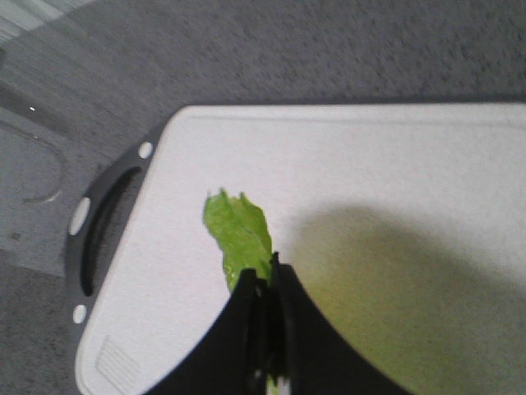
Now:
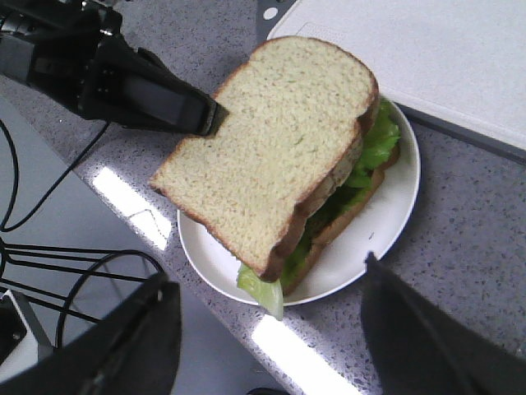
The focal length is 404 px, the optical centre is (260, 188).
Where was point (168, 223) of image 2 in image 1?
out of view
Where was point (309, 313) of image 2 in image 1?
out of view
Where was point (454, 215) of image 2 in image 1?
out of view
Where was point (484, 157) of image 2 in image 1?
out of view
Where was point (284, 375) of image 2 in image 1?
out of view
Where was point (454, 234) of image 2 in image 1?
out of view
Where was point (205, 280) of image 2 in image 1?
out of view
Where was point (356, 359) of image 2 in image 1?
out of view
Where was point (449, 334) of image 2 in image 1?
on the gripper
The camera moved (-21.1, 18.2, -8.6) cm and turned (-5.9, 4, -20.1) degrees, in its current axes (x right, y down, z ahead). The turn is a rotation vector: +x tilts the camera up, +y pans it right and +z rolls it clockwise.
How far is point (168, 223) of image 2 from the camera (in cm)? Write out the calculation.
Same point in image 1: out of view, so can't triangulate
Depth by eye ≈ 34.9 cm
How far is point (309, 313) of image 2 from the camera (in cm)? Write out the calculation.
Same point in image 1: out of view, so can't triangulate
Depth by eye ≈ 26.0 cm
